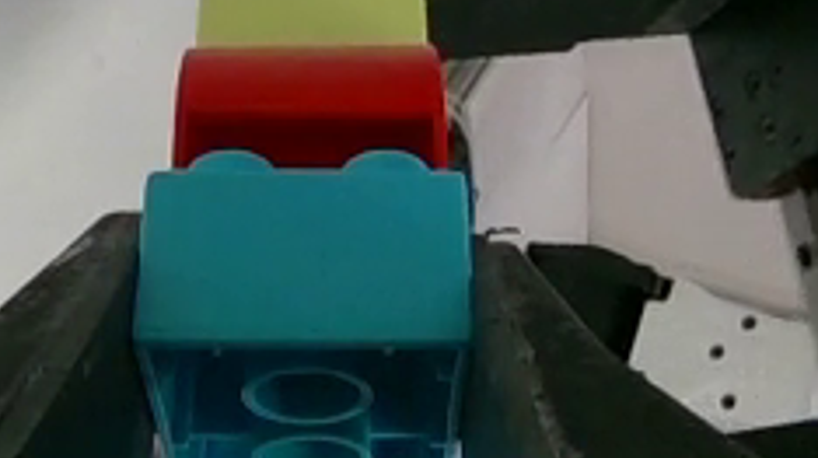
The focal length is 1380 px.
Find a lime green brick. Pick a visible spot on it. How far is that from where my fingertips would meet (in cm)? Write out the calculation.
Where the fingertips would meet: at (307, 257), depth: about 14.9 cm
Lime green brick: at (368, 1), depth: about 16.3 cm
Forward = object depth - fingertip depth = 16.3 - 14.9 = 1.4 cm
Right of the fingertips: about 0.7 cm
Down from the fingertips: about -2.9 cm
Straight-line distance = sqrt(forward^2 + right^2 + down^2) = sqrt(1.4^2 + 0.7^2 + (-2.9)^2) = 3.3 cm
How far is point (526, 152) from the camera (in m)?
0.864
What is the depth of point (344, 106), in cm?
15.3
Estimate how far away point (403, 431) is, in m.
0.140
